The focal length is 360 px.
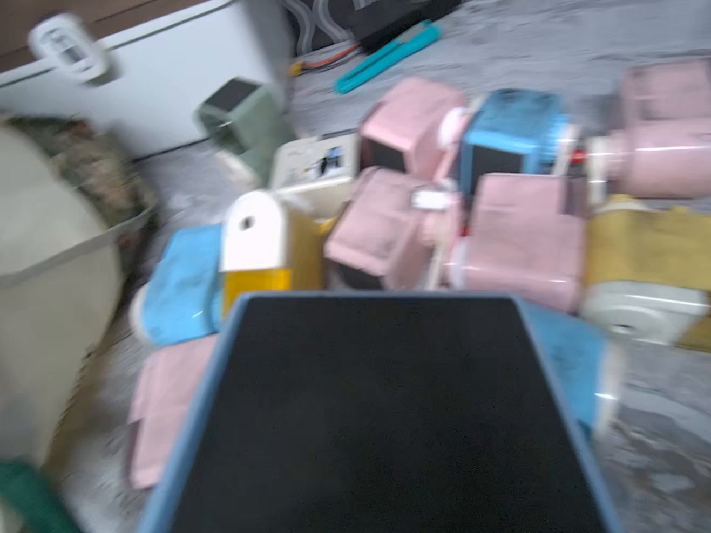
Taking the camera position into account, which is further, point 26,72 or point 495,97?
point 26,72

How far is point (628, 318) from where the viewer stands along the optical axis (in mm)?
187

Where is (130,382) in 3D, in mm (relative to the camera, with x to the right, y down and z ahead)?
(-182, 88, 311)

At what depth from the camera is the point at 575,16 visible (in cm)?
40.3

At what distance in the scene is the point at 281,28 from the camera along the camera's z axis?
46.7 centimetres

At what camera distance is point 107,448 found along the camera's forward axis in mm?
285

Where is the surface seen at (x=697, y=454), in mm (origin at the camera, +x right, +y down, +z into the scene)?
(176, 90, 174)

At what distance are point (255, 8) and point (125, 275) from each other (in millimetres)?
275

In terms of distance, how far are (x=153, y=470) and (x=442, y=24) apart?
534 mm

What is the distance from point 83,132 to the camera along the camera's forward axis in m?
0.364

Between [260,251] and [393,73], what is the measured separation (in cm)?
30.8

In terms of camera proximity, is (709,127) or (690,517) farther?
(709,127)

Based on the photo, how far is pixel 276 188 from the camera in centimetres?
31.1

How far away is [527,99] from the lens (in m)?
0.262

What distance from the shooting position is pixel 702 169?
0.206 metres

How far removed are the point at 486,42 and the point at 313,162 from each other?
0.925 feet

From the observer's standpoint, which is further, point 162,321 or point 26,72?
point 26,72

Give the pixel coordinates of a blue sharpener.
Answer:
(380, 437)
